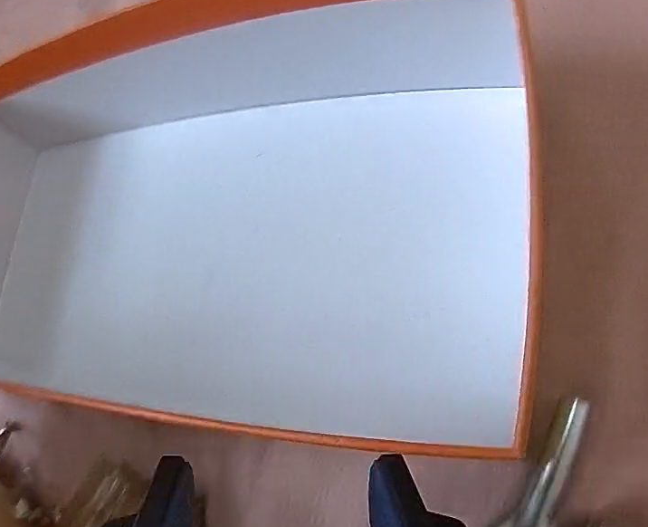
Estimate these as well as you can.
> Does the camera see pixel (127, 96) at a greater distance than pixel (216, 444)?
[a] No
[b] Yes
b
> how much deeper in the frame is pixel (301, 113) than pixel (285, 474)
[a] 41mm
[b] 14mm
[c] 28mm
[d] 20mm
a
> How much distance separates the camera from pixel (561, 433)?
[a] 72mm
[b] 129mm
b
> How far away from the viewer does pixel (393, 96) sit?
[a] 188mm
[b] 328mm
a
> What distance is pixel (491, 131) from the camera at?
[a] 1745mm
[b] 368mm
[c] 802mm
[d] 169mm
d
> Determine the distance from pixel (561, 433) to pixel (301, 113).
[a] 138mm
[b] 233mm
a
